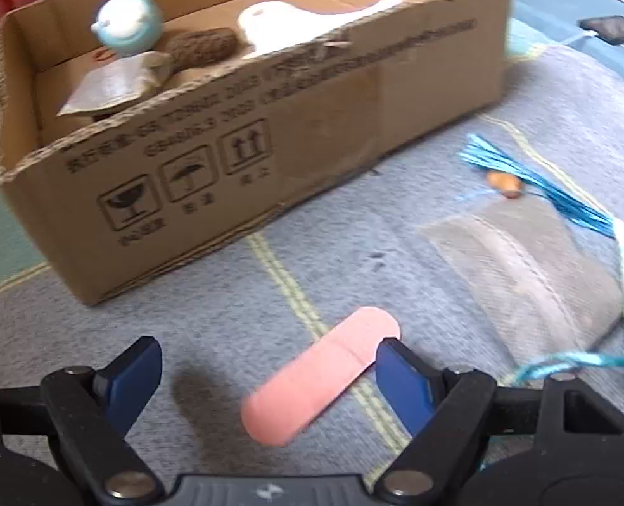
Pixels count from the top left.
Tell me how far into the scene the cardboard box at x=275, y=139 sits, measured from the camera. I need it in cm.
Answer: 17.7
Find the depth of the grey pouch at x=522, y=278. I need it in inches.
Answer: 6.3
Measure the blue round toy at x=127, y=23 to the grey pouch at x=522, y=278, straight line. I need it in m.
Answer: 0.273
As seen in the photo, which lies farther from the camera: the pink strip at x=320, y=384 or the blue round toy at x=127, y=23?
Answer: blue round toy
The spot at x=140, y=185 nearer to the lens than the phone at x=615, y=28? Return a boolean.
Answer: True
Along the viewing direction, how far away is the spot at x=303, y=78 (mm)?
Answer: 164
